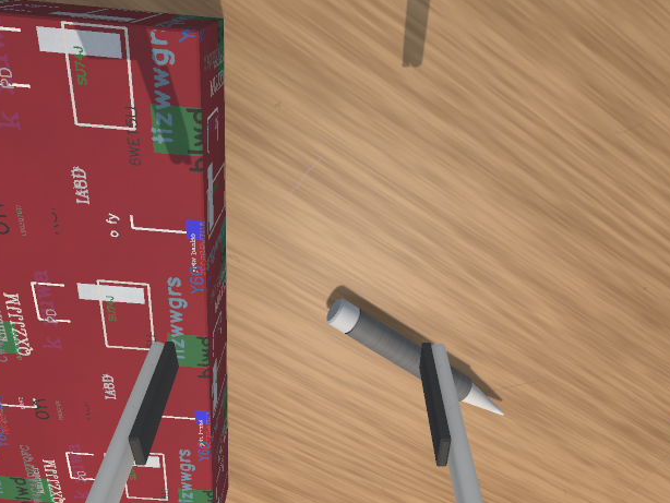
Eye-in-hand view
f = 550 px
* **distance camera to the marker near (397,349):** 262 millimeters
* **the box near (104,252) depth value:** 208 millimeters
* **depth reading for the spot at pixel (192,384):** 237 millimeters
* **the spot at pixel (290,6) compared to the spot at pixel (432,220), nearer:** The spot at pixel (290,6)
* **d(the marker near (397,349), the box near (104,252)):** 137 millimeters
